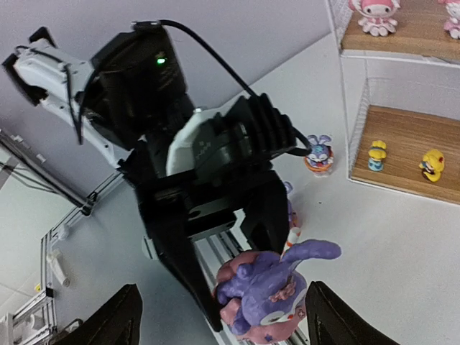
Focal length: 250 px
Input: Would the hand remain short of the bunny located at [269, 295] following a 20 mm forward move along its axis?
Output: Nope.
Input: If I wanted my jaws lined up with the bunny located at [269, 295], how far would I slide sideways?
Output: 22 mm to the right.
